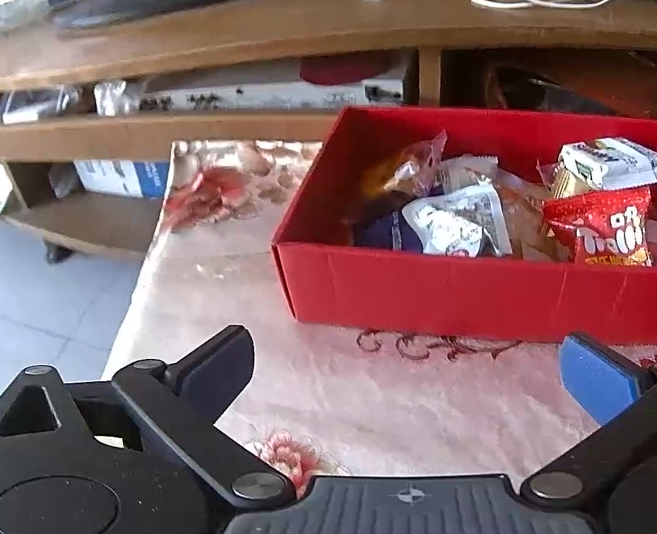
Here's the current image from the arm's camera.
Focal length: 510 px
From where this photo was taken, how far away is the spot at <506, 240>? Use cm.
29.3 centimeters
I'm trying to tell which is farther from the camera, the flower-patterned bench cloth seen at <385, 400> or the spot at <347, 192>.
the spot at <347, 192>
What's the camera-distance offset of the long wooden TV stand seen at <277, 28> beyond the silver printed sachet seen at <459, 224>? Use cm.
13.4 centimeters
